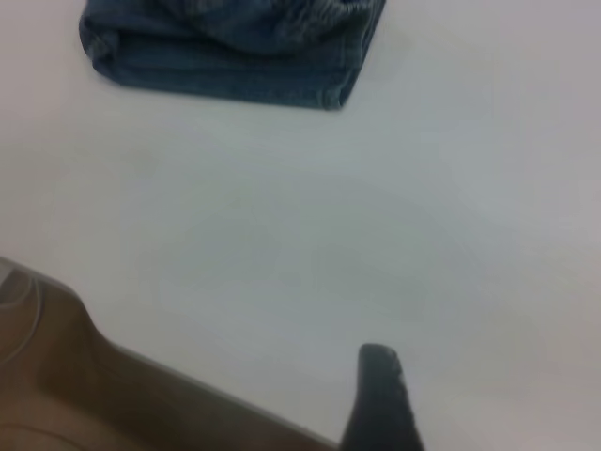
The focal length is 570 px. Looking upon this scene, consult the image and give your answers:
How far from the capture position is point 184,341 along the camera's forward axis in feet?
1.37

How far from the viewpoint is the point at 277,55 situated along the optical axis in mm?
535

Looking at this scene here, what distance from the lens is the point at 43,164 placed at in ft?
1.63

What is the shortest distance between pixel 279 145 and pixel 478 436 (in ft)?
0.92

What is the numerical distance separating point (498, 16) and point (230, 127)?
30.2 centimetres

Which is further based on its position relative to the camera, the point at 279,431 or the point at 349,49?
the point at 349,49

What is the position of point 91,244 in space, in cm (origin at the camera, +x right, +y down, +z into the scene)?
(-16.2, 1.1, 45.8)

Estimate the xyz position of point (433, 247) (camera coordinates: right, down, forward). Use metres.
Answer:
(0.110, 0.013, 0.455)

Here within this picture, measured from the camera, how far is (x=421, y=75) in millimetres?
548

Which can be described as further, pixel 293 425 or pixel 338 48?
pixel 338 48

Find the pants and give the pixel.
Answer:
(236, 52)

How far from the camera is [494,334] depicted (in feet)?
1.38

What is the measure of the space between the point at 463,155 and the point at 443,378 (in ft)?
0.66

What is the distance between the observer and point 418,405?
1.290ft

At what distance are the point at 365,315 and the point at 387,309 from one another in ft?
0.06

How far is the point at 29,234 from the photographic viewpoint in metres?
0.46

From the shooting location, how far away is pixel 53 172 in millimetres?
493
